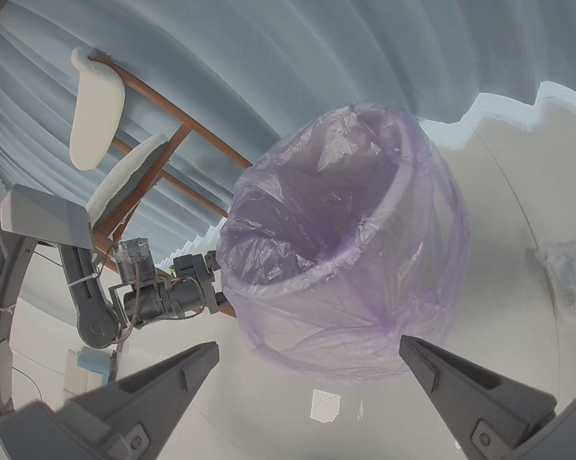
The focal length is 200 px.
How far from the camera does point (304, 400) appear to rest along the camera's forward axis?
27.3cm

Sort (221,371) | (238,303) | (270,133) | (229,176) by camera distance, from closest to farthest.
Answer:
1. (238,303)
2. (221,371)
3. (270,133)
4. (229,176)

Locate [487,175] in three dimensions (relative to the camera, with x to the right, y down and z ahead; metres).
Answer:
(0.363, -0.112, 0.250)

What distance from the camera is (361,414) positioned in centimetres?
20.0

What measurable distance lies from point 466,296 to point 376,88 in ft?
1.39

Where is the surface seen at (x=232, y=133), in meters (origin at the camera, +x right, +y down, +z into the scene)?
(-0.160, -0.270, 0.525)

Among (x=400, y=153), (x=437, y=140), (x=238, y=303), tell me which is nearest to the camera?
(x=400, y=153)

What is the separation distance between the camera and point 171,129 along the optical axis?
565 mm

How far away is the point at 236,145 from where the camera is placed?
0.54 metres

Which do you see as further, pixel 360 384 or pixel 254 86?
pixel 254 86

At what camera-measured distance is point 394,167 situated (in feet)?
0.35

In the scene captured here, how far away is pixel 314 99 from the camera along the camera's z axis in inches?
17.39

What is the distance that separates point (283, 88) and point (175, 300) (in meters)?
0.48

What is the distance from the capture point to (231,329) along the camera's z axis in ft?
1.73

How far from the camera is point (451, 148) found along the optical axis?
0.33m

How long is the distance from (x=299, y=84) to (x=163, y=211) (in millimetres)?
774

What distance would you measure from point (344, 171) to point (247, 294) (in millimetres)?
171

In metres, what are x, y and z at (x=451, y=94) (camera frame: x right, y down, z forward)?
(0.310, -0.281, 0.267)

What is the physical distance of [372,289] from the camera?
0.338 feet

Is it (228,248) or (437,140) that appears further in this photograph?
(437,140)

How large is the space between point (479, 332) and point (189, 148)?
852 millimetres

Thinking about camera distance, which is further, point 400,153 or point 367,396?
point 367,396

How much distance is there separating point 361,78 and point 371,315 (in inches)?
16.50
